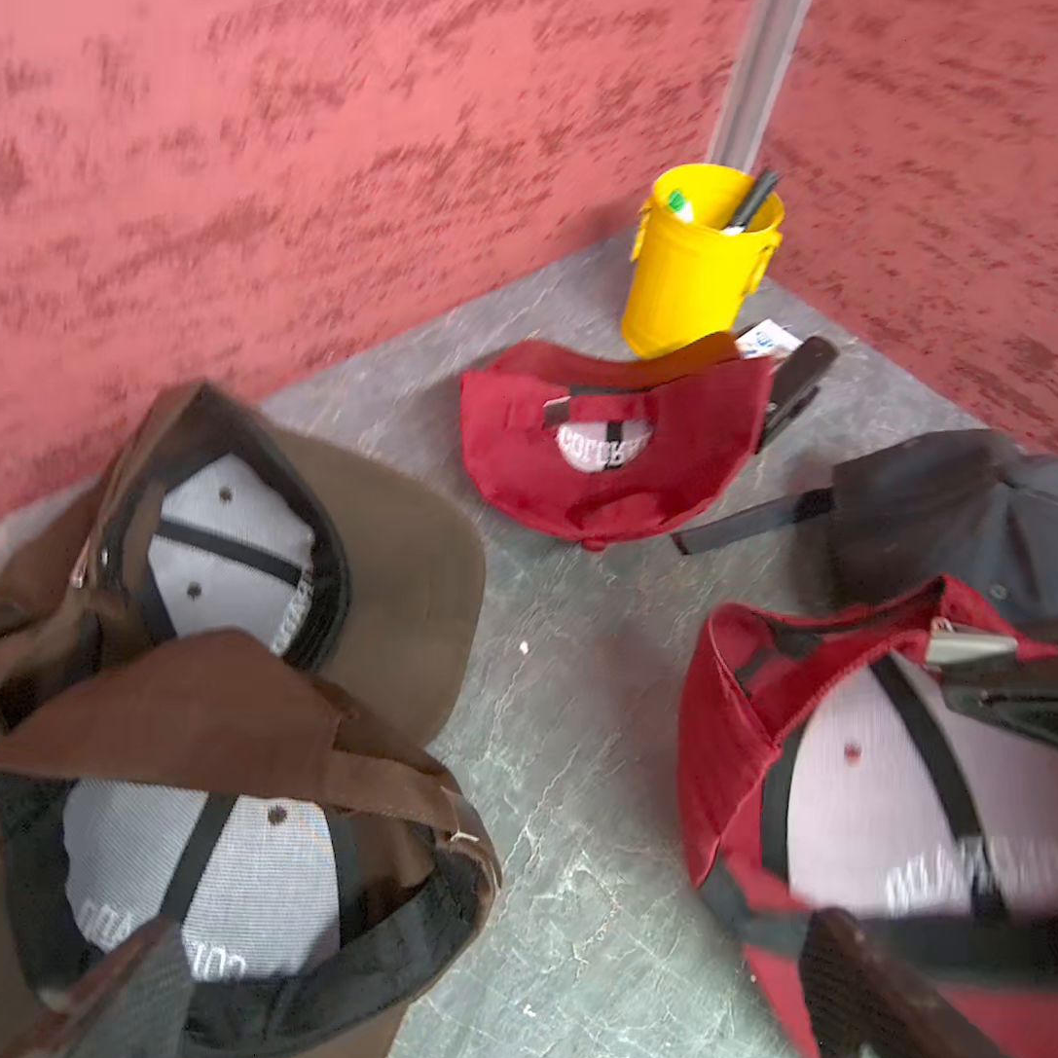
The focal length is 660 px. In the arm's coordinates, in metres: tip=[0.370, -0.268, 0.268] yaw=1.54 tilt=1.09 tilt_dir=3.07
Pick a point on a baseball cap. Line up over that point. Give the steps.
Baseball cap: pixel (984, 512)
Spot straight below the gripper: (453, 1037)
Error right in the picture ≈ 0.283 m
Error up in the picture ≈ 0.223 m
Picture right, in the arm's axes = (cos(yaw), sin(yaw)) = (cos(1.54), sin(1.54)) = (0.031, 1.000)
Picture up, in the arm's axes = (-sin(yaw), cos(yaw)) = (-1.000, 0.031)
Move = error right × picture right + error up × picture up = 0.283 × (0.031, 1.000) + 0.223 × (-1.000, 0.031) = (-0.214, 0.290) m
New position = tip + move = (0.370, -0.268) + (-0.214, 0.290) = (0.156, 0.022) m
Distance to move = √((-0.214)² + 0.290²) = 0.360 m
Already lined up (within 0.02 m)? 0.360 ≥ 0.02, so no
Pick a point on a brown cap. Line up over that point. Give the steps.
Brown cap: pixel (205, 718)
Spot straight below the gripper: (453, 1037)
Error right in the picture ≈ -0.092 m
Error up in the picture ≈ 0.080 m
Picture right, in the arm's axes = (cos(yaw), sin(yaw)) = (cos(1.54), sin(1.54)) = (0.031, 1.000)
Picture up, in the arm's axes = (-sin(yaw), cos(yaw)) = (-1.000, 0.031)
Move = error right × picture right + error up × picture up = -0.092 × (0.031, 1.000) + 0.080 × (-1.000, 0.031) = (-0.083, -0.090) m
New position = tip + move = (0.370, -0.268) + (-0.083, -0.090) = (0.287, -0.358) m
Distance to move = √((-0.083)² + (-0.090)²) = 0.122 m
Already lined up (within 0.02 m)? 0.122 ≥ 0.02, so no
